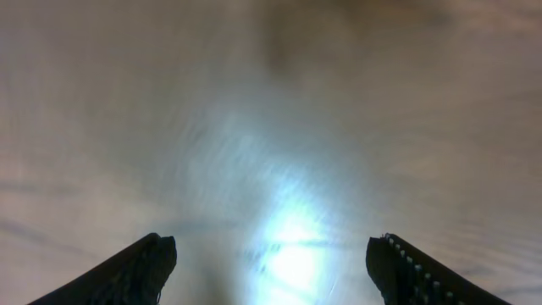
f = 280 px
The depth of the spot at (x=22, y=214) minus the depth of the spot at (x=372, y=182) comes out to 0.03 meters.
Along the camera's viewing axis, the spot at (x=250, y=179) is 0.23 meters out.
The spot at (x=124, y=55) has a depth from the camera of 0.20 meters.
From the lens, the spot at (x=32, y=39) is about 0.20 meters away.
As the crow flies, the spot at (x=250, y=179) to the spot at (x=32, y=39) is 0.20 meters.
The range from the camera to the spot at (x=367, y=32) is 0.19 meters.
